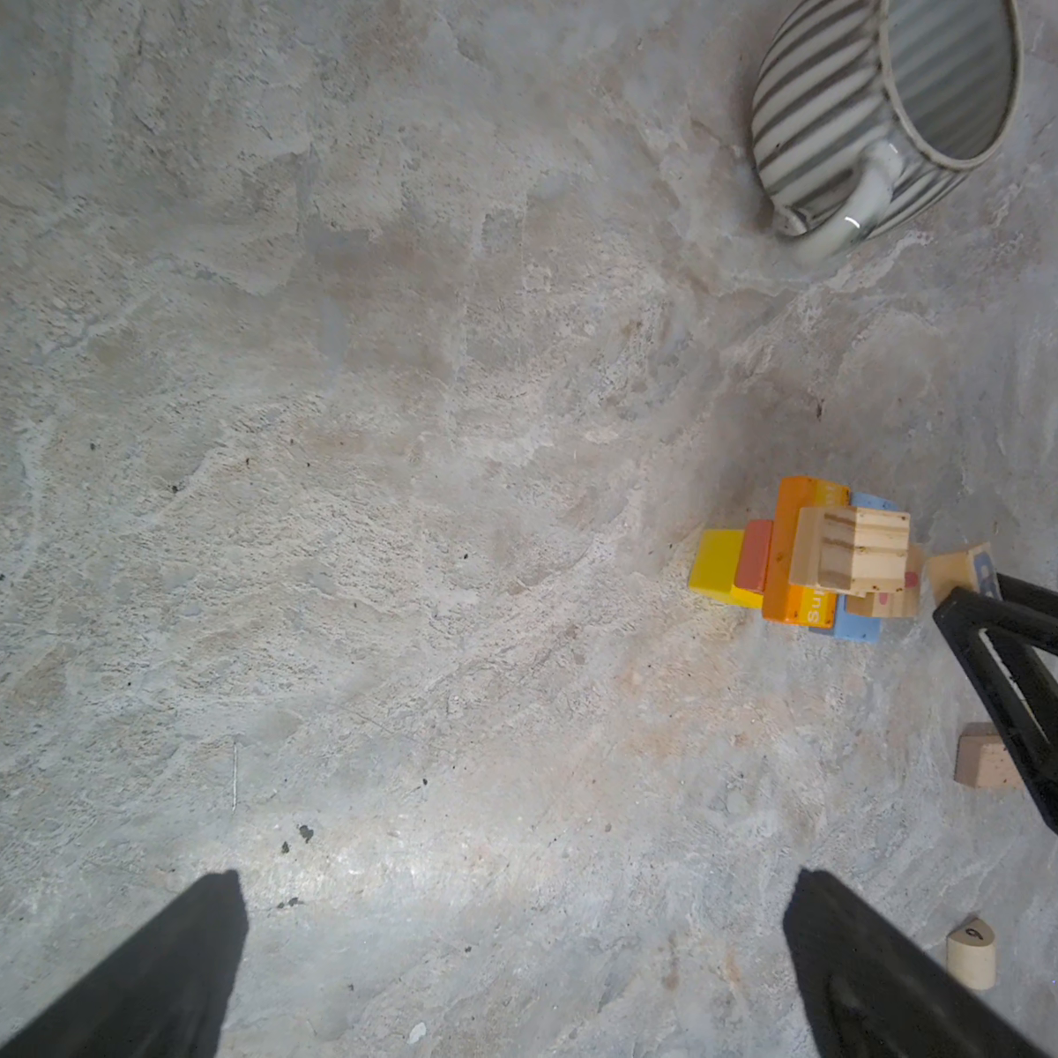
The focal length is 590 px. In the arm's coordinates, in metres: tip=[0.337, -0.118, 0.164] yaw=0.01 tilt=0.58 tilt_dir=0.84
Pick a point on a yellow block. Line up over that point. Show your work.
Yellow block: at (718, 545)
Where the gripper would land: (351, 684)
Offset right in the picture ≈ 0.172 m
Offset up in the picture ≈ 0.050 m
Picture right, in the arm's axes = (cos(yaw), sin(yaw)) = (cos(0.01), sin(0.01)) = (1.000, 0.010)
Picture up, in the arm's axes = (-sin(yaw), cos(yaw)) = (-0.010, 1.000)
Move = offset right × picture right + offset up × picture up = 0.172 × (1.000, 0.010) + 0.050 × (-0.010, 1.000) = (0.171, 0.052) m
New position = tip + move = (0.337, -0.118) + (0.171, 0.052) = (0.508, -0.066) m
Distance to move = √(0.171² + 0.052²) = 0.179 m
Lined up before moving (within 0.02 m)? 0.179 ≥ 0.02, so no
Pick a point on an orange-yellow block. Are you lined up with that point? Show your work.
Orange-yellow block: at (795, 604)
Where the gripper would land: (351, 684)
Offset right in the picture ≈ 0.171 m
Offset up in the picture ≈ 0.027 m
Picture right, in the arm's axes = (cos(yaw), sin(yaw)) = (cos(0.01), sin(0.01)) = (1.000, 0.010)
Picture up, in the arm's axes = (-sin(yaw), cos(yaw)) = (-0.010, 1.000)
Move = offset right × picture right + offset up × picture up = 0.171 × (1.000, 0.010) + 0.027 × (-0.010, 1.000) = (0.171, 0.029) m
New position = tip + move = (0.337, -0.118) + (0.171, 0.029) = (0.508, -0.089) m
Distance to move = √(0.171² + 0.029²) = 0.173 m
Lined up (within 0.02 m)? 0.173 ≥ 0.02, so no
